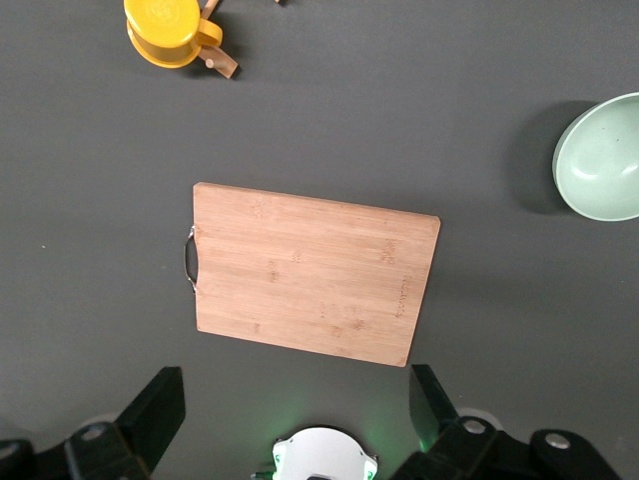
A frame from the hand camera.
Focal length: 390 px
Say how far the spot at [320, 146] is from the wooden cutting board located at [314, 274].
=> 0.176 m
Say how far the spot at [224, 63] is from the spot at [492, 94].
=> 0.313 m
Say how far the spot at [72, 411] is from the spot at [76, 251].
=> 0.356 m
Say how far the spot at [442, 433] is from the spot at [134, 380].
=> 0.713 m
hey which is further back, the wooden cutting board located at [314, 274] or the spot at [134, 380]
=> the spot at [134, 380]
